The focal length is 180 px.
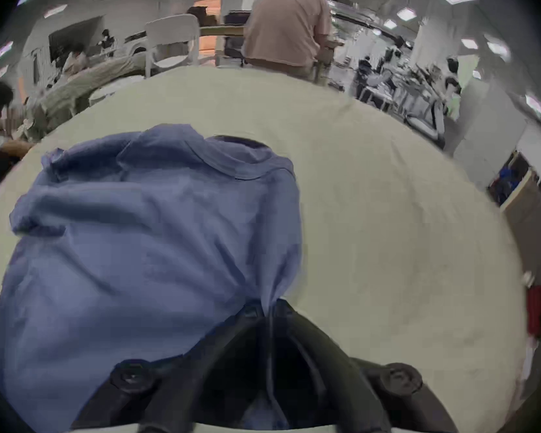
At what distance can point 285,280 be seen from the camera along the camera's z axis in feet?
0.371

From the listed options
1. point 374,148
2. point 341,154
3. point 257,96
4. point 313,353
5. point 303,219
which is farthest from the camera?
point 257,96

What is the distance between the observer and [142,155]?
154mm

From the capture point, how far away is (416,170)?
0.307 meters

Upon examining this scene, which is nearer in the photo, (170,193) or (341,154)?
(170,193)

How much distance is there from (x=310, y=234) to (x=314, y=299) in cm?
5.4

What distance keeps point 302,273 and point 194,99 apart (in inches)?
14.92

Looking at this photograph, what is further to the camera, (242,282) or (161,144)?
(161,144)

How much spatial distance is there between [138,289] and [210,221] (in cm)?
7.3

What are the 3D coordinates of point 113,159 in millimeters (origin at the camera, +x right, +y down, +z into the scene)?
(-175, -66, 152)

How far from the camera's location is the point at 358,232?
0.165 meters

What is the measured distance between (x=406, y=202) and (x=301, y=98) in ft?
1.147

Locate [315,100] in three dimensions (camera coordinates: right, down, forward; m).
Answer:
(0.119, -0.306, 0.420)

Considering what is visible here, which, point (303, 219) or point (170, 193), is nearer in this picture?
point (170, 193)

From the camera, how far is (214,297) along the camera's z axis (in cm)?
10.9

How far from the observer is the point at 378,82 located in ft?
7.531

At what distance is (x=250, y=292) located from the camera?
112mm

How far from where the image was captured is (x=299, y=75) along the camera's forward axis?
36.45 inches

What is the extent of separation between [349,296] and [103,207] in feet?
0.695

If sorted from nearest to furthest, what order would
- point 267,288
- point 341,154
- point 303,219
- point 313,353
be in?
point 313,353 → point 267,288 → point 303,219 → point 341,154

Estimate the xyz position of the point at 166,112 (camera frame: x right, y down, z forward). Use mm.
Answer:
(-182, -185, 262)

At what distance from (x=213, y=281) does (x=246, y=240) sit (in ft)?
0.122

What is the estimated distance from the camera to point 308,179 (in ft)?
0.653
